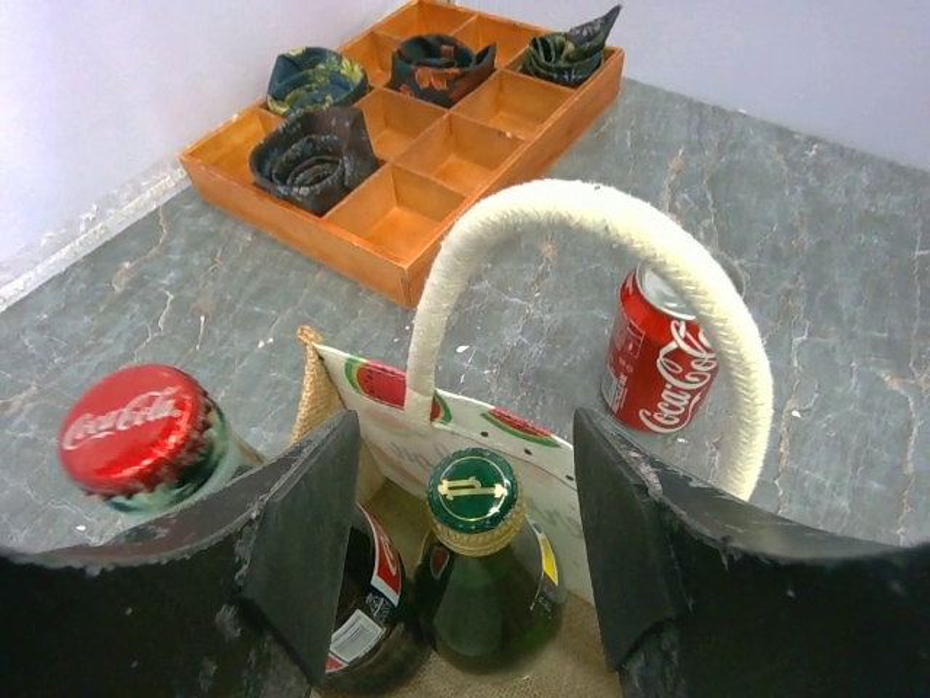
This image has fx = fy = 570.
(1) In image terms, is the red cap @ (134,429) left of the end effector? Yes or no?
Solution: yes
(2) In this picture, how far from the camera is the gold-and-green cap @ (472,490)?
Solution: Relative to the camera, the gold-and-green cap @ (472,490) sits at a depth of 16.6 centimeters.
(3) Along the direction of approach, how far does the can @ (660,371) lie ahead of the tips?
Solution: The axial distance from the jaws to the can @ (660,371) is 10.2 centimeters.
(4) Would you say the can @ (660,371) is left or right of the gripper?
Solution: Relative to the gripper, the can @ (660,371) is on the right.
